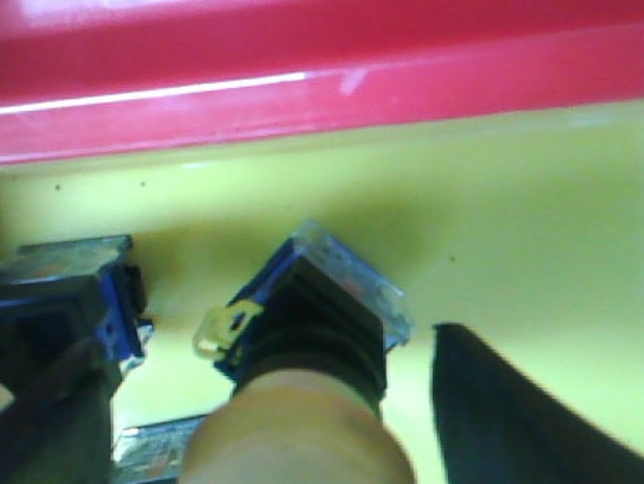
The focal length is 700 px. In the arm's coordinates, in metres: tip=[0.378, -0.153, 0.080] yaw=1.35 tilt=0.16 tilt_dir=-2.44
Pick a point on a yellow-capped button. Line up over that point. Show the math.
Yellow-capped button: pixel (300, 447)
Where the gripper would land: (281, 388)
Gap right in the picture ≈ 0.005 m
Gap up in the picture ≈ -0.002 m
Picture right, in the arm's axes = (cos(yaw), sin(yaw)) = (cos(1.35), sin(1.35)) = (0.219, 0.976)
Picture up, in the arm's axes = (-sin(yaw), cos(yaw)) = (-0.976, 0.219)
Move = gap right × picture right + gap up × picture up = 0.005 × (0.219, 0.976) + (-0.002) × (-0.976, 0.219) = (0.003, 0.004) m
Goal = tip + move = (0.378, -0.153) + (0.003, 0.004) = (0.381, -0.149) m
Distance to move = √(0.003² + 0.004²) = 0.005 m
Lined up already (within 0.02 m)? 0.005 < 0.02, so yes
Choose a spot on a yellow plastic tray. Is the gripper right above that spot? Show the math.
Yellow plastic tray: pixel (552, 242)
Where the gripper would land: (281, 388)
Gap right in the picture ≈ 0.058 m
Gap up in the picture ≈ 0.005 m
Picture right, in the arm's axes = (cos(yaw), sin(yaw)) = (cos(1.35), sin(1.35)) = (0.219, 0.976)
Picture up, in the arm's axes = (-sin(yaw), cos(yaw)) = (-0.976, 0.219)
Move = gap right × picture right + gap up × picture up = 0.058 × (0.219, 0.976) + 0.005 × (-0.976, 0.219) = (0.008, 0.058) m
Goal = tip + move = (0.378, -0.153) + (0.008, 0.058) = (0.386, -0.095) m
Distance to move = √(0.008² + 0.058²) = 0.059 m
Lined up (within 0.02 m)? 0.059 ≥ 0.02, so no
